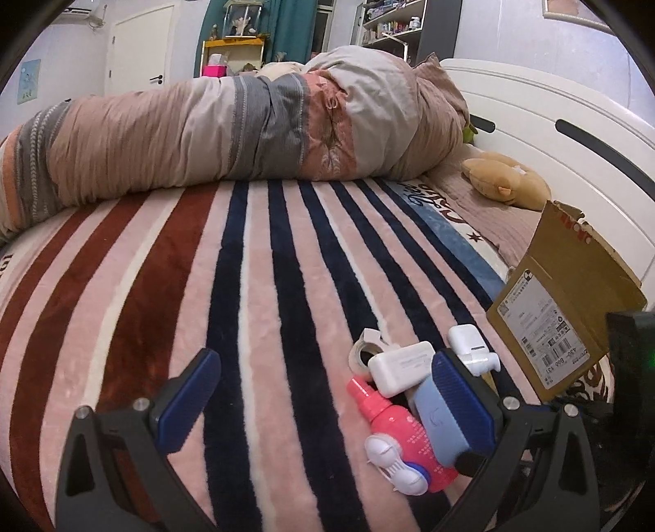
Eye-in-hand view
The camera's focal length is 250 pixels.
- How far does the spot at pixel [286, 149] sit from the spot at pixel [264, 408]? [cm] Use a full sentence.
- A string stretched from the spot at pixel [264, 408] to the spot at pixel [286, 149] would measure 45.3 cm.
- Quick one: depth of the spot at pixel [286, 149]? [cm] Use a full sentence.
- The distance between the lens and the spot at pixel [286, 149] is 44.9 cm.
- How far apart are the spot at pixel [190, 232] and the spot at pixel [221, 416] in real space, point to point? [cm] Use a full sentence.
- Measured in 3D, the distance from the spot at pixel [190, 232] to the spot at pixel [221, 416] is 27.3 cm.
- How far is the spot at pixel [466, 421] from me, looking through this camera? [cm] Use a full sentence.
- Seen from the camera, the spot at pixel [466, 421] lies at a depth of 7.1 cm.
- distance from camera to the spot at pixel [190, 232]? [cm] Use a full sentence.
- Seen from the camera, the spot at pixel [190, 232] lies at a depth of 32.9 cm.
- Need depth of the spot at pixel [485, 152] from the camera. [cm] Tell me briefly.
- The depth of the spot at pixel [485, 152] is 59.5 cm.
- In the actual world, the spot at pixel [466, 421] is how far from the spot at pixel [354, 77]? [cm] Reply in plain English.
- Straight-line distance, the spot at pixel [466, 421] to the spot at pixel [354, 77]: 57.3 cm.
